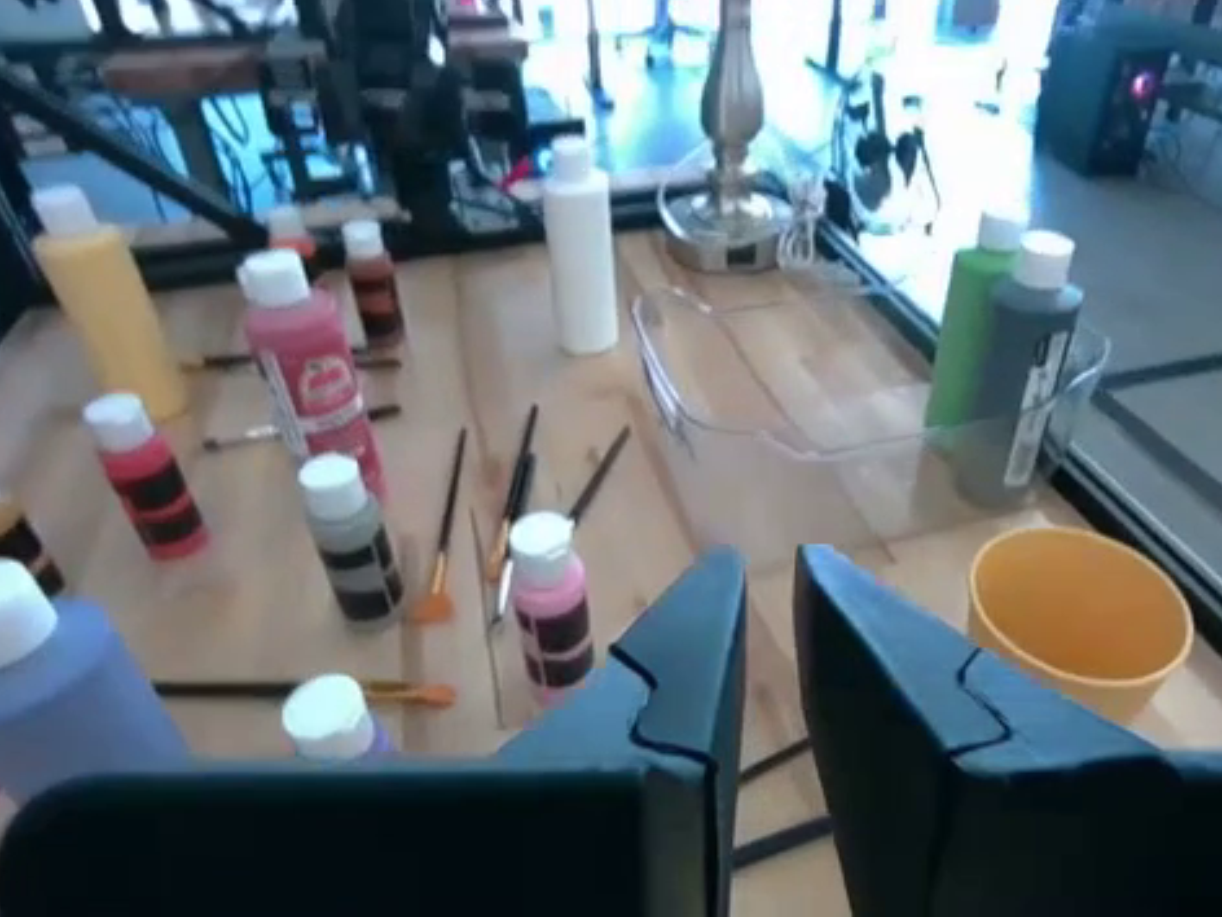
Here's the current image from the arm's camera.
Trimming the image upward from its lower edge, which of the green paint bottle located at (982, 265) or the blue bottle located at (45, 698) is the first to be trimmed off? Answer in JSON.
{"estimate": "the blue bottle"}
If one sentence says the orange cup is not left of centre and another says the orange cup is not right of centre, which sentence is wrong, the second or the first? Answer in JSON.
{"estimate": "the second"}
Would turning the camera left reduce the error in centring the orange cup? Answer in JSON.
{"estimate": "no"}
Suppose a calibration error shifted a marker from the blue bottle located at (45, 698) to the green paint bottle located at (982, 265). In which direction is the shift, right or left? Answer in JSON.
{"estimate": "right"}
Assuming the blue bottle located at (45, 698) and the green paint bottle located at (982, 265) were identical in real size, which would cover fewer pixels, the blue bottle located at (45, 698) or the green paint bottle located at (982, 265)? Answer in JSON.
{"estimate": "the green paint bottle"}
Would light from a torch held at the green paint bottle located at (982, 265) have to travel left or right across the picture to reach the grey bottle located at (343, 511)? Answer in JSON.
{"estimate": "left"}
